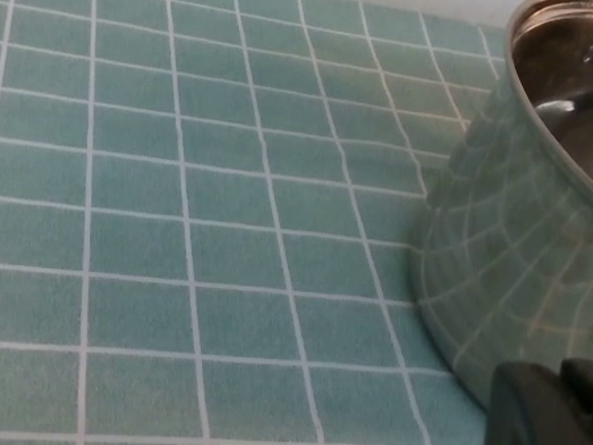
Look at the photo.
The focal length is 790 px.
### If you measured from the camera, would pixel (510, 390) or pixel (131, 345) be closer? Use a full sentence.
When pixel (510, 390) and pixel (131, 345) are compared by distance to the camera, the closer is pixel (510, 390).

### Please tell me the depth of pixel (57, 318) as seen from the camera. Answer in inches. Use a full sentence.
From where the picture was taken, pixel (57, 318) is about 13.8 in away.

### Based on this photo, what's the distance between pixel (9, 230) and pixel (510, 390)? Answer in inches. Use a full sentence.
The vector from pixel (9, 230) to pixel (510, 390) has a length of 12.6 in.

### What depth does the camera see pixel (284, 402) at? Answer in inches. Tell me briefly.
Pixel (284, 402) appears at a camera distance of 14.1 in.

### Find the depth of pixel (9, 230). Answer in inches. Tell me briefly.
The depth of pixel (9, 230) is 14.9 in.

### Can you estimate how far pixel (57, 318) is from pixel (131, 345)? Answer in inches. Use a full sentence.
Pixel (57, 318) lies at a distance from pixel (131, 345) of about 1.4 in.

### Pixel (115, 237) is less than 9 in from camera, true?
no

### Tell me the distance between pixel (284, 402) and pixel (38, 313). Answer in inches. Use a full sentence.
Pixel (38, 313) lies at a distance from pixel (284, 402) of about 4.6 in.

